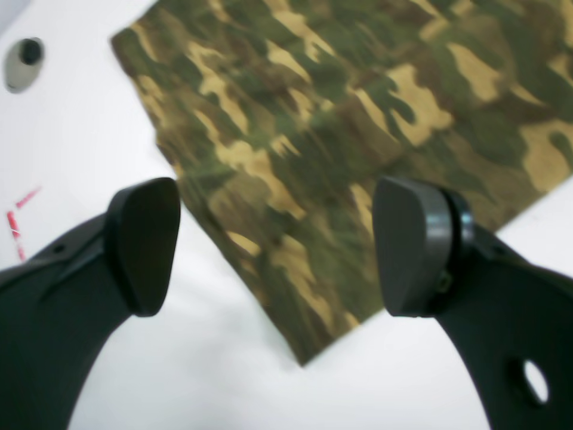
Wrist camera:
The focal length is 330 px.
Input: depth of pixel (x=409, y=405)
Round it.
Output: ~18cm
Input: depth of pixel (x=111, y=185)
Round it.
Output: ~28cm
Input: depth of pixel (x=77, y=154)
Round it.
Output: ~31cm
Input: depth of pixel (x=201, y=18)
Round it.
Output: ~27cm
Input: depth of pixel (x=568, y=159)
Round it.
Output: ~16cm
Input: depth of pixel (x=127, y=154)
Round it.
Output: ~28cm
Input: How far does the camera sit from pixel (x=159, y=114)? Round it.
Output: ~27cm
Input: Determine the distance from pixel (x=409, y=405) to pixel (x=77, y=154). Round it.
Output: ~34cm
